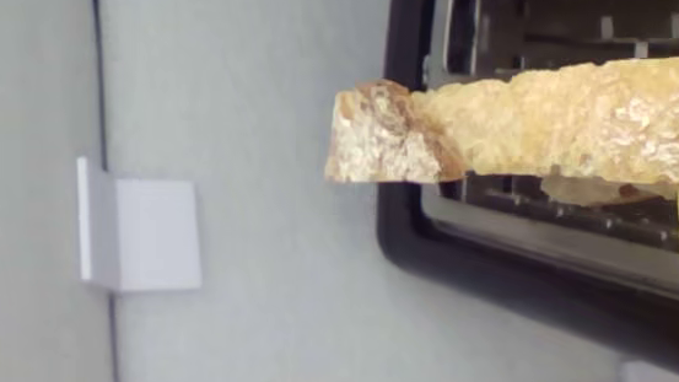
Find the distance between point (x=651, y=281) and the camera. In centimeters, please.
41.6 centimeters
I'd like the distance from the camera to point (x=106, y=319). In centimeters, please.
51.4 centimeters
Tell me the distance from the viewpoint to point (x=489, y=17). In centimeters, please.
53.5 centimeters
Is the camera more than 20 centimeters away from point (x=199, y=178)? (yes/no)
Yes
